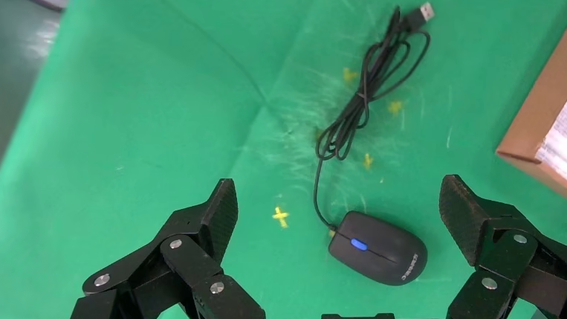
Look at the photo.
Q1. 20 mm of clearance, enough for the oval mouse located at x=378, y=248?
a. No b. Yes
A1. a. No

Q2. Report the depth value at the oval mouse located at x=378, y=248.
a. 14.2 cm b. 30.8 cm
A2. b. 30.8 cm

